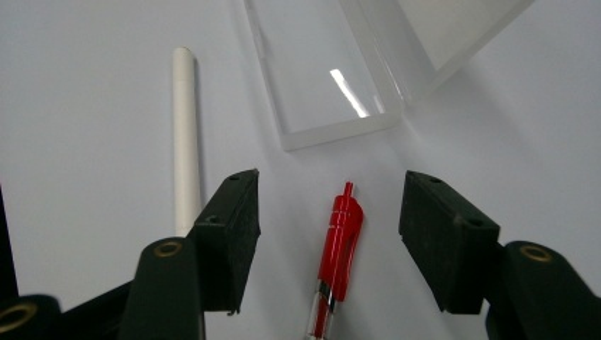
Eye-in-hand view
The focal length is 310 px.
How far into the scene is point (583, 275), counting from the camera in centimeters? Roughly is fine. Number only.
15
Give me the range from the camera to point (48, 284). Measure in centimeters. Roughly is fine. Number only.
15
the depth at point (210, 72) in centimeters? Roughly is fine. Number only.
20
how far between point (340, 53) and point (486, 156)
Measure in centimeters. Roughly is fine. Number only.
11
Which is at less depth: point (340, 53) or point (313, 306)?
point (313, 306)
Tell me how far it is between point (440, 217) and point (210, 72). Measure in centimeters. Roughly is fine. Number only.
17
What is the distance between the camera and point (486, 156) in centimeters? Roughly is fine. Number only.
18
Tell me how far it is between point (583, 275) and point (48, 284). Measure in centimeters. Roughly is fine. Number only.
27
